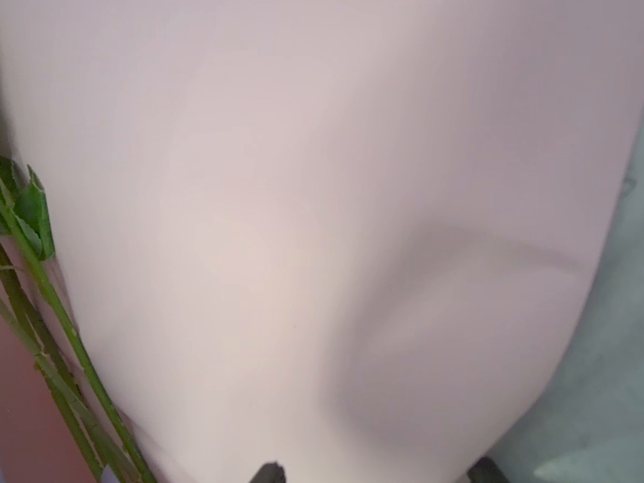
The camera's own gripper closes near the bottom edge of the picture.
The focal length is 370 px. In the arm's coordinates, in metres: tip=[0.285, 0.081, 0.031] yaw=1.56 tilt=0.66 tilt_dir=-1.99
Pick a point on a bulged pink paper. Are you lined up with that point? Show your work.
Bulged pink paper: pixel (323, 141)
Going straight down, the gripper lands at: (411, 433)
Gap right in the picture ≈ -0.023 m
Gap up in the picture ≈ 0.081 m
Picture right, in the arm's axes = (cos(yaw), sin(yaw)) = (cos(1.56), sin(1.56)) = (0.011, 1.000)
Picture up, in the arm's axes = (-sin(yaw), cos(yaw)) = (-1.000, 0.011)
Move = gap right × picture right + gap up × picture up = -0.023 × (0.011, 1.000) + 0.081 × (-1.000, 0.011) = (-0.081, -0.022) m
New position = tip + move = (0.285, 0.081) + (-0.081, -0.022) = (0.204, 0.059) m
Distance to move = √((-0.081)² + (-0.022)²) = 0.084 m
Lined up (within 0.02 m)? 0.084 ≥ 0.02, so no
